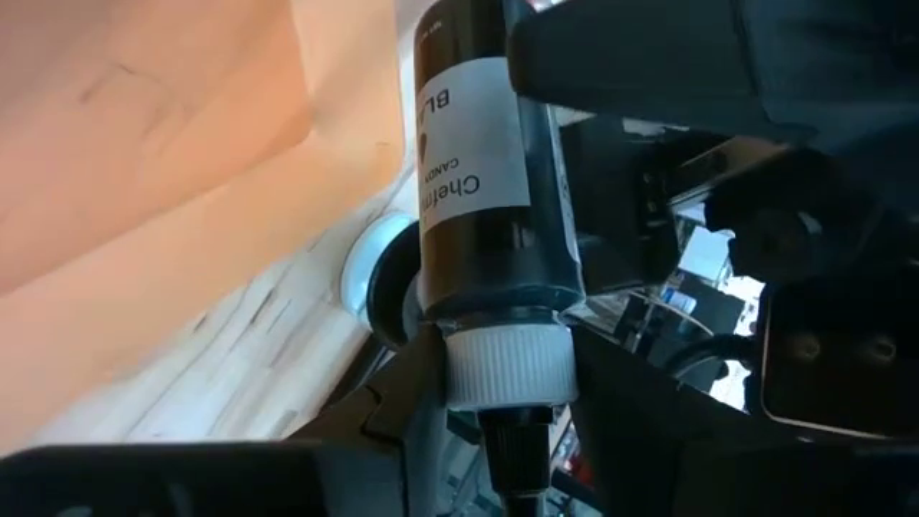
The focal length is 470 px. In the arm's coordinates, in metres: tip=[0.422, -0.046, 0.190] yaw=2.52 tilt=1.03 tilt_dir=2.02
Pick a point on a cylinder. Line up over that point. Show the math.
Cylinder: at (498, 280)
Where the gripper would land: (77, 108)
Gap right in the picture ~ 0.001 m
Gap up in the picture ~ 0.018 m (as if seen from straight overhead; perspective puts the point's pixel below the landing spot)
Picture right, in the arm's axes = (cos(yaw), sin(yaw)) = (cos(2.52), sin(2.52)) = (-0.813, 0.582)
Picture up, in the arm's axes = (-sin(yaw), cos(yaw)) = (-0.582, -0.813)
Move = gap right * picture right + gap up * picture up = 0.001 * (-0.813, 0.582) + 0.018 * (-0.582, -0.813) = (-0.011, -0.014) m
Goal = tip + move = (0.422, -0.046) + (-0.011, -0.014) = (0.411, -0.060) m
Length of the move = sqrt((-0.011)**2 + (-0.014)**2) = 0.018 m
Lined up already (within 0.02 m)? 0.018 < 0.02, so yes
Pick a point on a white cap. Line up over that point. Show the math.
White cap: at (509, 359)
Where the gripper would land: (77, 108)
Gap right in the picture ~ -0.010 m (as if seen from straight overhead; perspective puts the point's pixel right of the landing spot)
Gap up in the picture ~ 0.010 m (as if seen from straight overhead; perspective puts the point's pixel below the landing spot)
Picture right, in the arm's axes = (cos(yaw), sin(yaw)) = (cos(2.52), sin(2.52)) = (-0.813, 0.582)
Picture up, in the arm's axes = (-sin(yaw), cos(yaw)) = (-0.582, -0.813)
Move = gap right * picture right + gap up * picture up = -0.010 * (-0.813, 0.582) + 0.010 * (-0.582, -0.813) = (0.002, -0.014) m
Goal = tip + move = (0.422, -0.046) + (0.002, -0.014) = (0.424, -0.060) m
Length of the move = sqrt(0.002**2 + (-0.014)**2) = 0.014 m
Lined up already (within 0.02 m)? 0.014 < 0.02, so yes
